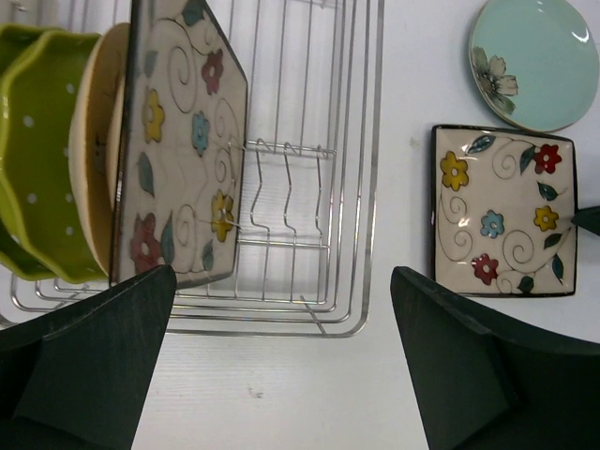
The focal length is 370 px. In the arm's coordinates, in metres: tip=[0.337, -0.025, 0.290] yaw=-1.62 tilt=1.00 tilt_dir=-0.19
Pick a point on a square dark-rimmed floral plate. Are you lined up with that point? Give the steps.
Square dark-rimmed floral plate: at (186, 84)
Where the gripper would land if it went straight down: (242, 269)
Error right in the image ≈ -0.052 m
Error up in the image ≈ 0.132 m
Image right, in the arm's axes = (cos(yaw), sin(yaw)) = (cos(-1.62), sin(-1.62)) = (-0.049, -0.999)
Image up, in the arm's axes = (-sin(yaw), cos(yaw)) = (0.999, -0.049)
Move = error right · image right + error up · image up = -0.052 · (-0.049, -0.999) + 0.132 · (0.999, -0.049) = (0.134, 0.045) m
Goal = tip + move = (0.337, -0.025) + (0.134, 0.045) = (0.471, 0.020) m
Length of the move = √(0.134² + 0.045²) = 0.141 m
Lined up (within 0.02 m)? 0.141 ≥ 0.02, so no
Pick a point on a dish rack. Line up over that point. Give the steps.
Dish rack: at (309, 53)
Where the gripper would land if it went straight down: (242, 269)
Error right in the image ≈ 0.076 m
Error up in the image ≈ 0.260 m
Image right, in the arm's axes = (cos(yaw), sin(yaw)) = (cos(-1.62), sin(-1.62)) = (-0.049, -0.999)
Image up, in the arm's axes = (-sin(yaw), cos(yaw)) = (0.999, -0.049)
Move = error right · image right + error up · image up = 0.076 · (-0.049, -0.999) + 0.260 · (0.999, -0.049) = (0.256, -0.089) m
Goal = tip + move = (0.337, -0.025) + (0.256, -0.089) = (0.593, -0.114) m
Length of the move = √(0.256² + (-0.089)²) = 0.271 m
Lined up before the move (within 0.02 m)? 0.271 ≥ 0.02, so no
